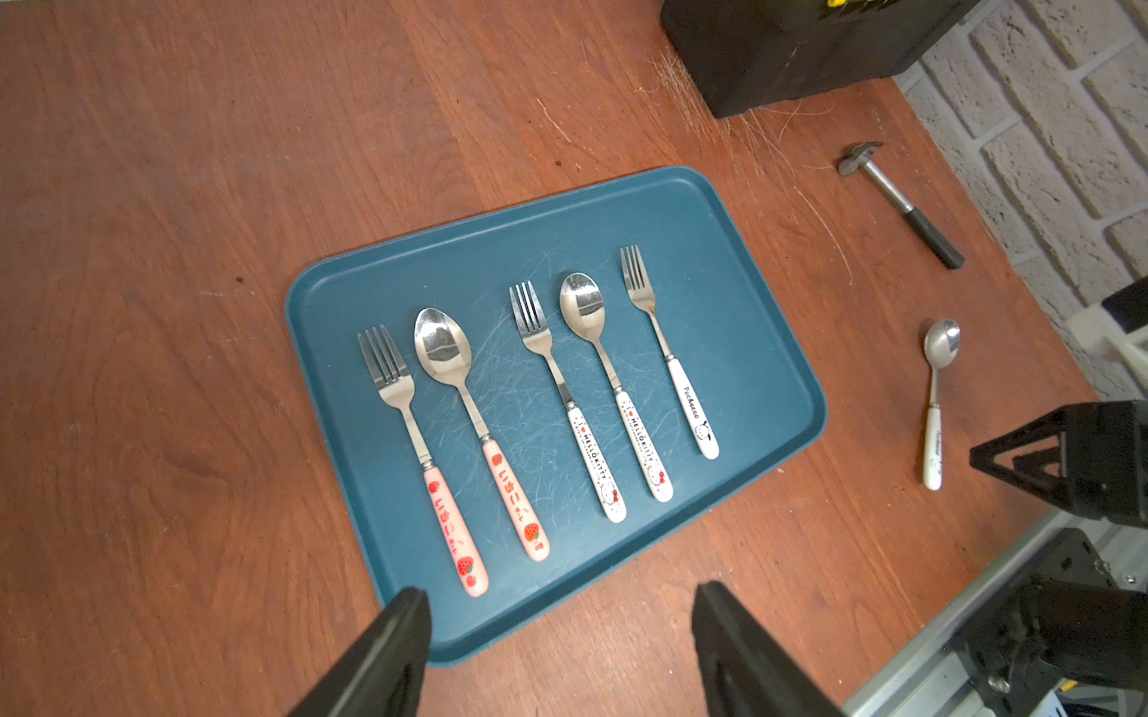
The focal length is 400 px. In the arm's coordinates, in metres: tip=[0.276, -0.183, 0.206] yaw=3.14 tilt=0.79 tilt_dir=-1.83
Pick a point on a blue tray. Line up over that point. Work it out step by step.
Blue tray: at (452, 267)
Where the gripper would land: (496, 529)
Error right in the image ≈ -0.043 m
Error up in the image ≈ 0.183 m
Image right, in the arm's axes = (cos(yaw), sin(yaw)) = (cos(3.14), sin(3.14)) = (-1.000, 0.002)
Image up, in the arm's axes = (-sin(yaw), cos(yaw)) = (-0.002, -1.000)
Move = error right · image right + error up · image up = -0.043 · (-1.000, 0.002) + 0.183 · (-0.002, -1.000) = (0.043, -0.183) m
New position = tip + move = (0.276, -0.183) + (0.043, -0.183) = (0.319, -0.366) m
Distance to move = √(0.043² + (-0.183)²) = 0.188 m
Lined up before the move (within 0.02 m)? 0.188 ≥ 0.02, so no
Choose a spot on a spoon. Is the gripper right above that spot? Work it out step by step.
Spoon: at (440, 339)
Where the gripper would land: (496, 529)
Error right in the image ≈ -0.046 m
Error up in the image ≈ 0.119 m
Image right, in the arm's axes = (cos(yaw), sin(yaw)) = (cos(3.14), sin(3.14)) = (-1.000, 0.002)
Image up, in the arm's axes = (-sin(yaw), cos(yaw)) = (-0.002, -1.000)
Move = error right · image right + error up · image up = -0.046 · (-1.000, 0.002) + 0.119 · (-0.002, -1.000) = (0.046, -0.119) m
New position = tip + move = (0.276, -0.183) + (0.046, -0.119) = (0.322, -0.302) m
Distance to move = √(0.046² + (-0.119)²) = 0.128 m
Lined up (within 0.02 m)? 0.128 ≥ 0.02, so no
